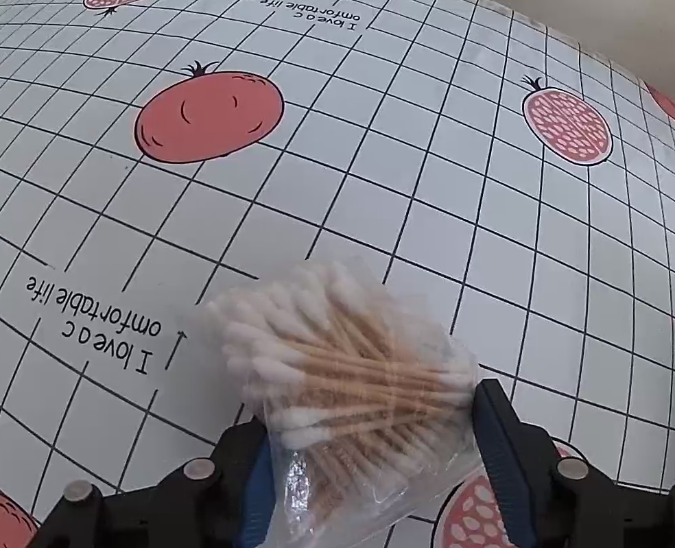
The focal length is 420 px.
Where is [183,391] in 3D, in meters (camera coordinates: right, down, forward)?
(-0.058, 0.043, 0.145)

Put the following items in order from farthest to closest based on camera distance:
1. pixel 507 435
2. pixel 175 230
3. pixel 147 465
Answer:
pixel 175 230
pixel 147 465
pixel 507 435

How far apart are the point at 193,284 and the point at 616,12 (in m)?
0.381

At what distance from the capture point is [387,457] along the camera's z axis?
4.53 inches

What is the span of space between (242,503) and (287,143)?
17.4 centimetres

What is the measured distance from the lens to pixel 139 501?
0.235ft

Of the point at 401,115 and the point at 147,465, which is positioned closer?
the point at 147,465

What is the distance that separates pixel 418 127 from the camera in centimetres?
22.3

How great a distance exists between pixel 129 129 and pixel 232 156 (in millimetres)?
65

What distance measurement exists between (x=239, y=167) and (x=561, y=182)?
0.182 m

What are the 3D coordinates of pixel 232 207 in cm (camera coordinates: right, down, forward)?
(-4.8, -3.0, 18.6)

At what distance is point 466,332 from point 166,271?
12.9 cm

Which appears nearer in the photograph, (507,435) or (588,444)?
(507,435)

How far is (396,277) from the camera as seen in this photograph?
7.10 inches

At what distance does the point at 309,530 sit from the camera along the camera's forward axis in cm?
11.2

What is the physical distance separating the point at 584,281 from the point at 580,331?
3.0cm

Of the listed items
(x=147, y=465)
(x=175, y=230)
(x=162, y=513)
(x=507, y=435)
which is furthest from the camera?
(x=175, y=230)

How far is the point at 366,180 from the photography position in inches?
7.94

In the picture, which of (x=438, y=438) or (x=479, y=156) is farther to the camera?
(x=479, y=156)

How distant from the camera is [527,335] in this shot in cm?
17.6

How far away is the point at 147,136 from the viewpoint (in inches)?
7.84

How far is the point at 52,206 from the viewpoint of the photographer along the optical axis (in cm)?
17.5

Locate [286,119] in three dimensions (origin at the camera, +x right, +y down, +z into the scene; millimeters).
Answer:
(-28, -82, 214)
